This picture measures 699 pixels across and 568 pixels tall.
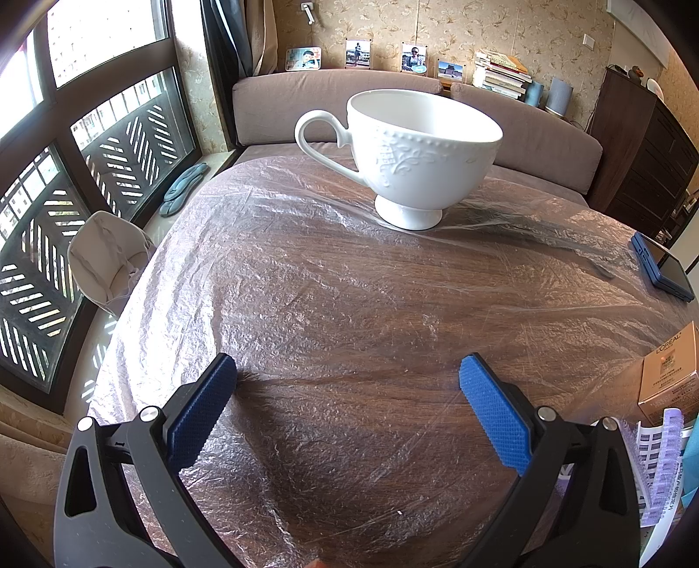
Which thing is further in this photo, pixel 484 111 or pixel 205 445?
pixel 484 111

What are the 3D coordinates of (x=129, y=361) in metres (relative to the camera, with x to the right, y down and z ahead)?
(-0.118, 0.042, 0.106)

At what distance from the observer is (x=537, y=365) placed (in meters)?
0.11

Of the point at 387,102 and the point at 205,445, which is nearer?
the point at 205,445

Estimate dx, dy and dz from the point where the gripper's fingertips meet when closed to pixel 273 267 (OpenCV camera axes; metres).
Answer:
(-0.040, -0.044, 0.012)

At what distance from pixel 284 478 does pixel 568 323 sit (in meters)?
0.17

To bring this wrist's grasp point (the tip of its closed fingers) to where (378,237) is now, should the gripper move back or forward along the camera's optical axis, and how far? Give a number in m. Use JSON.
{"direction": "forward", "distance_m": 0.024}

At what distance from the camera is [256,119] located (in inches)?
40.02

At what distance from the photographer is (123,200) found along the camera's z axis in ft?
2.52

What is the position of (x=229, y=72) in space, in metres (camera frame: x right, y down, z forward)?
(-0.535, -0.959, 0.843)

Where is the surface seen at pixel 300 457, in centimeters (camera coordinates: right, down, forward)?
(-1.8, 6.8, 8.8)

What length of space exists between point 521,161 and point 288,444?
140.4 cm

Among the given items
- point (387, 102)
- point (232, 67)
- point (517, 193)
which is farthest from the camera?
point (232, 67)

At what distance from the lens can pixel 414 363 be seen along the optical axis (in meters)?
0.11

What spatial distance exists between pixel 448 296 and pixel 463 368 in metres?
0.04

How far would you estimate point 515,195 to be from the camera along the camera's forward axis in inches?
7.43

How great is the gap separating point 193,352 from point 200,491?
67mm

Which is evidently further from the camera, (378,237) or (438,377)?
(378,237)

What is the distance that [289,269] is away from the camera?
5.57 inches

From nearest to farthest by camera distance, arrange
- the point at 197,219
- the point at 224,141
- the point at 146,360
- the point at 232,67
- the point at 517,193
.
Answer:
the point at 146,360 < the point at 197,219 < the point at 517,193 < the point at 232,67 < the point at 224,141

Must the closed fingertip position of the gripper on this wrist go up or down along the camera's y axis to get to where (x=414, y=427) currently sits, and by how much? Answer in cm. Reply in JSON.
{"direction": "down", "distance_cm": 2.3}

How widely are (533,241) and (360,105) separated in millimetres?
147

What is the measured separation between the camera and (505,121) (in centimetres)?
87.6

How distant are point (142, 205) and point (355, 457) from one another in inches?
46.94

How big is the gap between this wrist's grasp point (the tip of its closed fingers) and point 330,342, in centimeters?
1.7

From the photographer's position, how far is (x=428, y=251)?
149 millimetres

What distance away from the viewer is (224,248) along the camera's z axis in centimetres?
15.1
